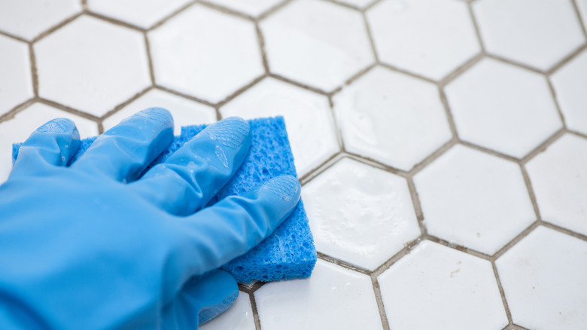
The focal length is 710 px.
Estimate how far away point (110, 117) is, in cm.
31.4
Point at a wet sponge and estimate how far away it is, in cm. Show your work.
Position in the image: (257, 171)
Endpoints: (202, 126), (308, 275)
Apparent size = √((308 − 202)² + (275 − 126)²) = 183 px
Real size ≈ 7.4 cm
Distance from the camera = focal length × real size ÷ apparent size = 710 × 7.4 ÷ 183 = 28.7 cm
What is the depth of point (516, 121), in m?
0.326
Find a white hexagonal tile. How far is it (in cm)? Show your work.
Position in the image: (474, 199)
Endpoints: (415, 175), (531, 223)
Apparent size = √((531 − 415)² + (223 − 175)²) = 126 px
Real size ≈ 5.5 cm
Distance from the camera = focal length × real size ÷ apparent size = 710 × 5.5 ÷ 126 = 31.0 cm
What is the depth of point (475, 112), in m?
0.325
